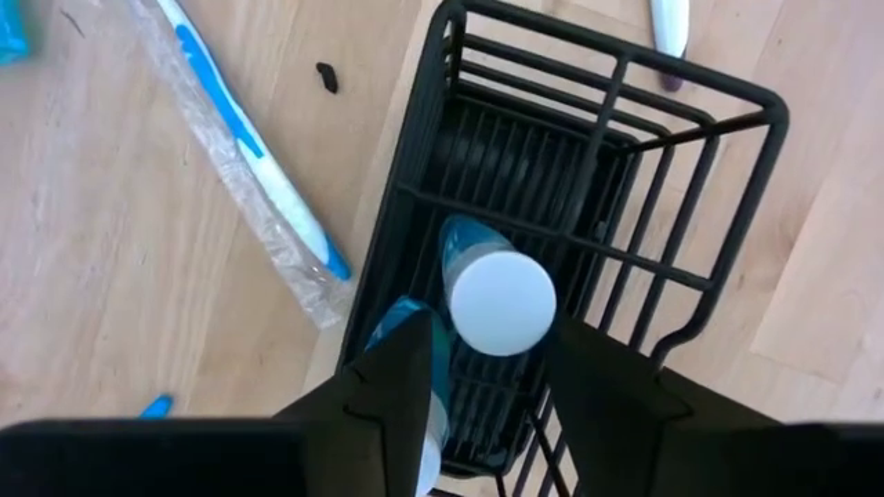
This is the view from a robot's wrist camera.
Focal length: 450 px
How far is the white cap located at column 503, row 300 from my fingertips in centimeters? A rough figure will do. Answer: 2
